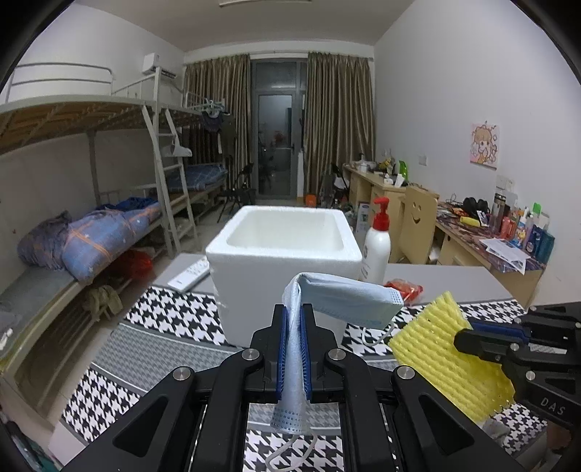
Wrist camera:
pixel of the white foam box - <287, 261>
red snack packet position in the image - <405, 289>
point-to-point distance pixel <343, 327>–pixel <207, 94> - 165.3 inches
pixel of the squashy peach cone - squashy peach cone not visible
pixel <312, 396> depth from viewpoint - 2.6 inches
